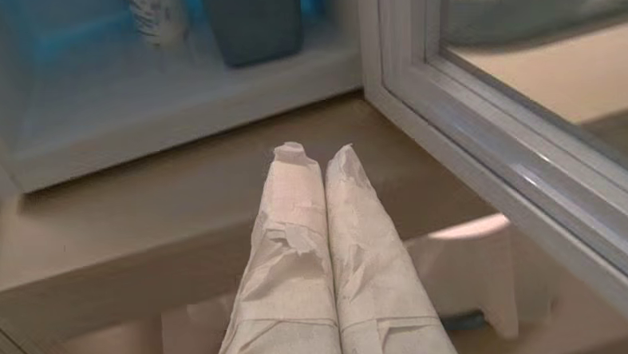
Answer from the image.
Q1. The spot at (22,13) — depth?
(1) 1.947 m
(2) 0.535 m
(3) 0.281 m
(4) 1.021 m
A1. 2

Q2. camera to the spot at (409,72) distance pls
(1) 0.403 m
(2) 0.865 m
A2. 1

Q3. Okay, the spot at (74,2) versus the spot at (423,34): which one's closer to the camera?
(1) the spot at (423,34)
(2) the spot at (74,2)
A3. 1

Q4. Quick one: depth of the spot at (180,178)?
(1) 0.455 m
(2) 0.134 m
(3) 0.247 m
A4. 1

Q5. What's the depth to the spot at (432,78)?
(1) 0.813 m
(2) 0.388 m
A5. 2

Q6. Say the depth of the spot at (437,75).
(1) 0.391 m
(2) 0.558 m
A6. 1

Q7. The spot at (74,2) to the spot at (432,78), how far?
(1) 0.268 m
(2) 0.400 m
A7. 2

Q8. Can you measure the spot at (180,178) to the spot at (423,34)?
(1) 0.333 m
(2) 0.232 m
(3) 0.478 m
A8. 2

